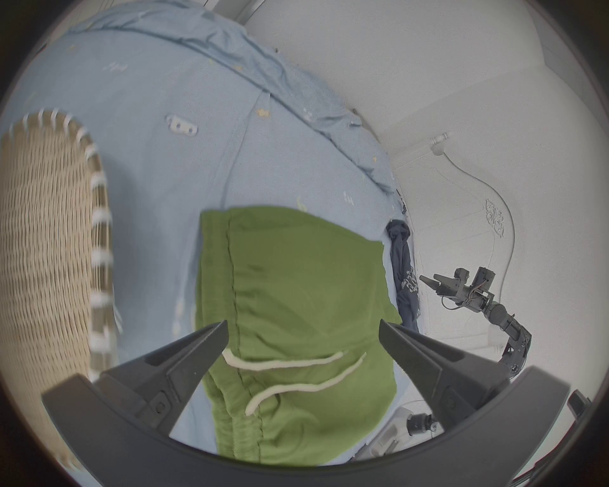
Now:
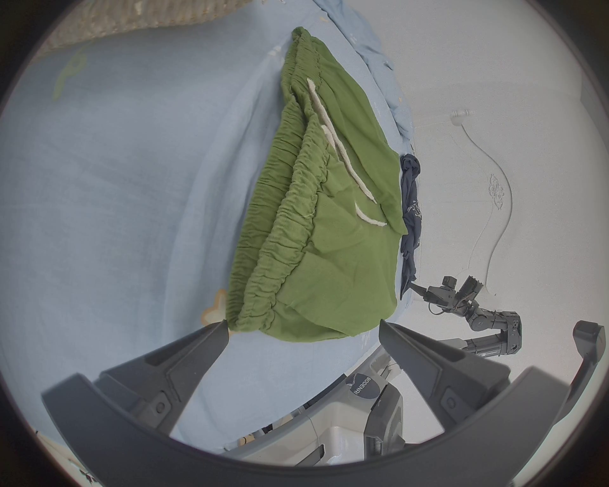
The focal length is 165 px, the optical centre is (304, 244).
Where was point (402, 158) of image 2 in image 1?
[387, 228]
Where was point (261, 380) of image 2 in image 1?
out of view
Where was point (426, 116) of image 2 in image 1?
[406, 153]
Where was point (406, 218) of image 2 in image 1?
[401, 297]
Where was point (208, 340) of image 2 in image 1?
on the gripper
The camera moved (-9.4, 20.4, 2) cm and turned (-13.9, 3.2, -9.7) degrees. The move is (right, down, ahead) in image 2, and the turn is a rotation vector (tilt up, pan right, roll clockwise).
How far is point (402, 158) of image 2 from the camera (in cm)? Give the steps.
In image 1: (387, 228)
Lens distortion: too large to triangulate
Estimated depth ≈ 57.1 cm
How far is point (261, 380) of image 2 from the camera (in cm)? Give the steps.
In image 1: out of view, so can't triangulate
Estimated depth ≈ 11.6 cm
